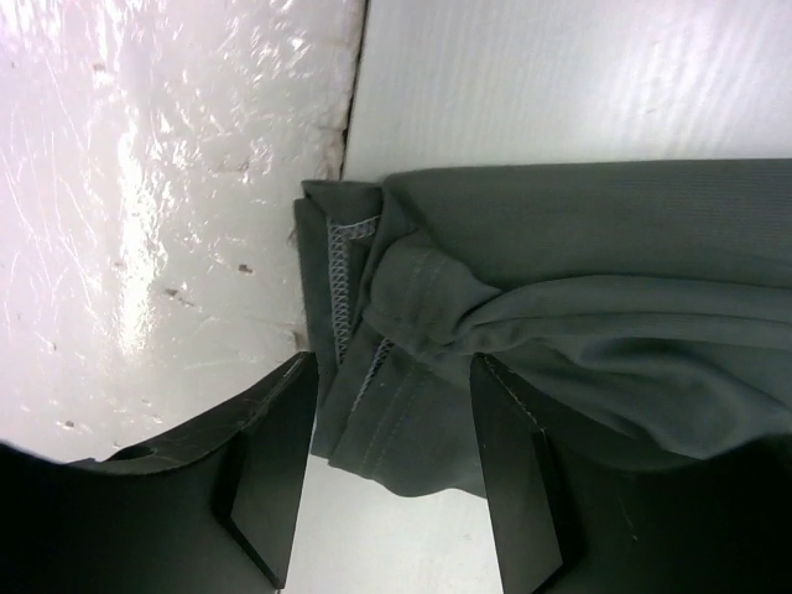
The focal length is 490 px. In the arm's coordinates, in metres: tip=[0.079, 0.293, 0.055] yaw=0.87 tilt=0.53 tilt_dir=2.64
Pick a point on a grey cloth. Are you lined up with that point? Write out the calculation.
Grey cloth: at (628, 285)
Spot straight below the gripper: (403, 320)
Offset right in the image: about 0.079 m
Offset up in the image: about 0.015 m
Image right, in the arm's axes = (cos(yaw), sin(yaw)) = (cos(0.87), sin(0.87)) = (0.645, 0.764)
Image up, in the arm's axes = (-sin(yaw), cos(yaw)) = (-0.764, 0.645)
Move = offset right * image right + offset up * image up = 0.079 * (0.645, 0.764) + 0.015 * (-0.764, 0.645) = (0.039, 0.070) m
Goal = tip + move = (0.079, 0.293) + (0.039, 0.070) = (0.118, 0.363) m
Distance to move = sqrt(0.039^2 + 0.070^2) = 0.080 m
Lined up (within 0.02 m)? 0.080 >= 0.02, so no
